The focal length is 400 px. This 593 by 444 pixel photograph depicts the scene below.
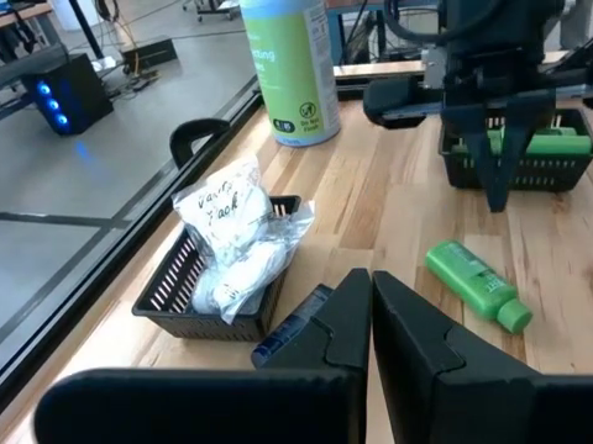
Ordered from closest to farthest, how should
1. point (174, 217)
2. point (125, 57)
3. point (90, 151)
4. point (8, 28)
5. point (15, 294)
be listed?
1. point (174, 217)
2. point (15, 294)
3. point (90, 151)
4. point (8, 28)
5. point (125, 57)

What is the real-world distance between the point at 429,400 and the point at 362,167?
1.630 ft

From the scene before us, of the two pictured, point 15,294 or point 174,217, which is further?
point 15,294

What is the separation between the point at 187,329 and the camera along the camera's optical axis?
0.354m

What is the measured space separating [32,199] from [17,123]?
1747mm

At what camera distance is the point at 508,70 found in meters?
0.260

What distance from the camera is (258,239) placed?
36.8cm

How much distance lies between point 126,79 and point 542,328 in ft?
15.540

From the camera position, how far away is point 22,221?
2524 mm

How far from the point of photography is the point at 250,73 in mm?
3930

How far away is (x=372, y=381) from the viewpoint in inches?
11.83

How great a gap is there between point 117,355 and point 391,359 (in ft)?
1.185

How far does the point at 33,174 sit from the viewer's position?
3035 millimetres

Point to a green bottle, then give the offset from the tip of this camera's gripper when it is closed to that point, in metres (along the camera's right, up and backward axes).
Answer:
(477, 283), offset (0.130, -0.031, -0.210)

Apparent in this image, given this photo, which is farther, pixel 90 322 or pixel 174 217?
pixel 174 217

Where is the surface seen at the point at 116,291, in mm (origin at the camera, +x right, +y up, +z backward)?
(-192, -75, -447)

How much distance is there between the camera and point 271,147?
0.641 m

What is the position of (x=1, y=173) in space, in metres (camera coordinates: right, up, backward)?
(-2.186, 0.363, -3.161)
